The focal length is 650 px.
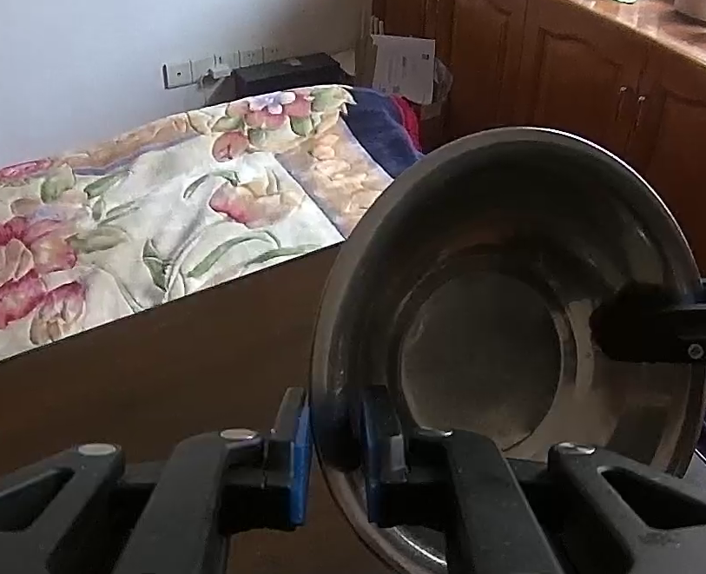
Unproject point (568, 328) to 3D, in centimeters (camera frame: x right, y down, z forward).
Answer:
(7.1, 1.4, 20.4)

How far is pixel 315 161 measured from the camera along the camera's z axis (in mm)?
1189

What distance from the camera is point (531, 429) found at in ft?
0.646

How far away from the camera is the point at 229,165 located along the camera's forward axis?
3.875 ft

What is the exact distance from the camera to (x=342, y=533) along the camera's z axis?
0.287 m

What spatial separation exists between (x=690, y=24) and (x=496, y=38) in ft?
1.786

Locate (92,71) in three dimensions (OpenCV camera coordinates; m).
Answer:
(-0.810, -0.662, 1.807)

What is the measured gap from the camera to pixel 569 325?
0.204 metres

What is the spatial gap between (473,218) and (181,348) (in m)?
0.232

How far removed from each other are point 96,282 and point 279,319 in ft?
2.126

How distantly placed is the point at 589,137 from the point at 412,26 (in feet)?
2.582

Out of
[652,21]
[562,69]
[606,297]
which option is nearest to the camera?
[606,297]

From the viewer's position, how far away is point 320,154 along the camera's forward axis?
1.201 metres

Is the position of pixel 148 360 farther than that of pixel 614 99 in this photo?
No

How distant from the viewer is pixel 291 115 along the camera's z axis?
1.286 meters

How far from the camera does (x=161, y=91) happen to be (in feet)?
6.443

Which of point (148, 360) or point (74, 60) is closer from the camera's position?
point (148, 360)

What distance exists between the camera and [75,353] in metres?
0.358

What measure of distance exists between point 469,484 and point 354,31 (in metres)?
2.259

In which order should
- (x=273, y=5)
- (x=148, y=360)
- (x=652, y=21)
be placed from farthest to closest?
(x=273, y=5)
(x=652, y=21)
(x=148, y=360)

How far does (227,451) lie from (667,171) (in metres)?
1.394

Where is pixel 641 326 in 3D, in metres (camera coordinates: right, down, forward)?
(0.086, 0.013, 0.180)

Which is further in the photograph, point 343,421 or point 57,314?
point 57,314
